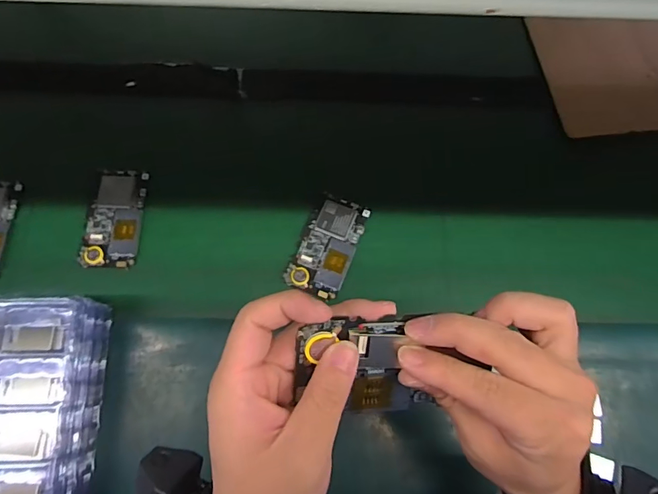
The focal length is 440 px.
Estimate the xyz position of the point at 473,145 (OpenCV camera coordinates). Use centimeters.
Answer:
(20.1, -14.1, 61.5)

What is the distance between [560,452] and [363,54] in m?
0.560

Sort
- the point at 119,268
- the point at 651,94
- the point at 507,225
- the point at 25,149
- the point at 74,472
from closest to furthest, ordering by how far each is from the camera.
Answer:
the point at 74,472, the point at 119,268, the point at 507,225, the point at 651,94, the point at 25,149

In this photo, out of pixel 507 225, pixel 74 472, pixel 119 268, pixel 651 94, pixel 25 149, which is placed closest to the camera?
pixel 74 472

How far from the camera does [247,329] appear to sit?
0.753ft

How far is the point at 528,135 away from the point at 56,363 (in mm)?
600

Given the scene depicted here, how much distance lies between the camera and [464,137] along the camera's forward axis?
0.617 m

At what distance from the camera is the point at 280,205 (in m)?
0.695

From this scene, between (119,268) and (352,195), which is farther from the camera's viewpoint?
(352,195)

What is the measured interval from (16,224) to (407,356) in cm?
51.1

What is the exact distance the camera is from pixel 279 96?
66.0cm

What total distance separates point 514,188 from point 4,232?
2.096 ft

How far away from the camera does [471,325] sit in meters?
0.231

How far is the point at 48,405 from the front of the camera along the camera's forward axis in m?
0.396

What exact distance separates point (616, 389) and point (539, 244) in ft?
0.599

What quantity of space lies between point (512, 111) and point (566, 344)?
1.420ft

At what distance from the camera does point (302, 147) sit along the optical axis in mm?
681

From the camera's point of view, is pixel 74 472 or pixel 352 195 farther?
pixel 352 195

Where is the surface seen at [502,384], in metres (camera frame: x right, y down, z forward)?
(0.089, 0.071, 0.227)

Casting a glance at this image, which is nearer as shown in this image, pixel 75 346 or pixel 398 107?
pixel 75 346

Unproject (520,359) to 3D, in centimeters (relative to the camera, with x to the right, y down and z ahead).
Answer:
(9.9, 5.8, 22.9)

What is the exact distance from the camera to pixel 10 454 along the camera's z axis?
1.278 ft

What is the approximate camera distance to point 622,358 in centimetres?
49.1
